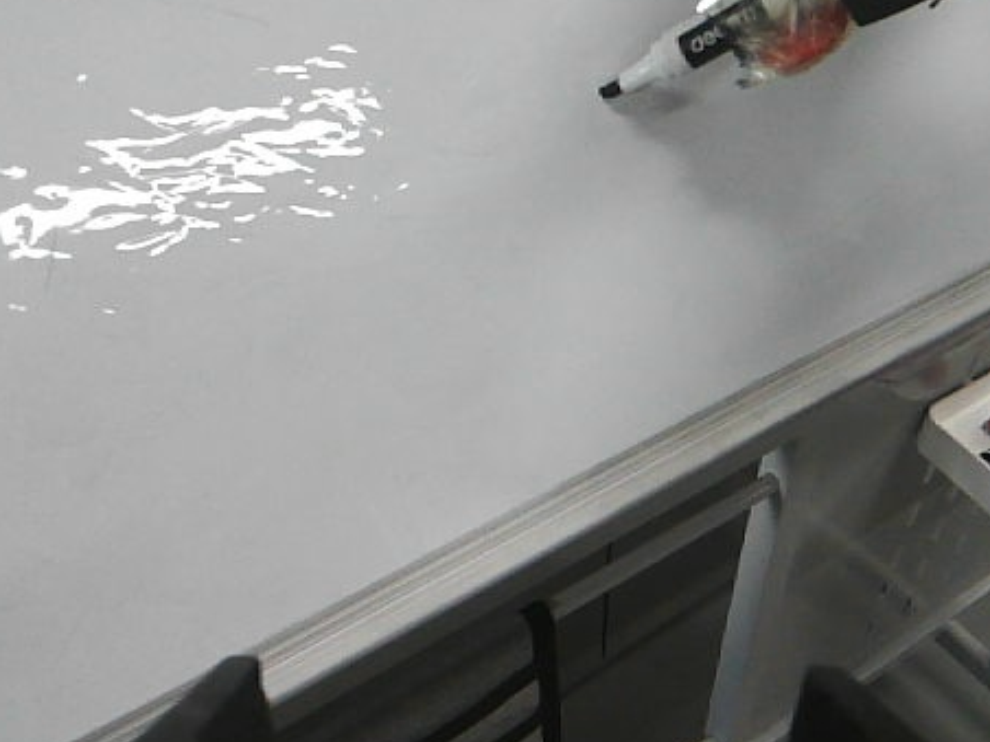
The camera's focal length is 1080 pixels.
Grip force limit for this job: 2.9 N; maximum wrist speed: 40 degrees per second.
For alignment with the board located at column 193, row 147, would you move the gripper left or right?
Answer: left
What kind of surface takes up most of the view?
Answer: A glossy whiteboard
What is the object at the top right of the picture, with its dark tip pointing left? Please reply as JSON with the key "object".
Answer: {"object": "marker pen"}
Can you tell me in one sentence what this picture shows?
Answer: A black-tipped marker is held over a blank, shiny whiteboard with a metallic-looking frame, with bars and a pale tray-like object visible beyond its edge.
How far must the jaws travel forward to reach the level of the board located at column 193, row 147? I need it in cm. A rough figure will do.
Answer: 21 centimeters
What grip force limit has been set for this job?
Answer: 2.9 N
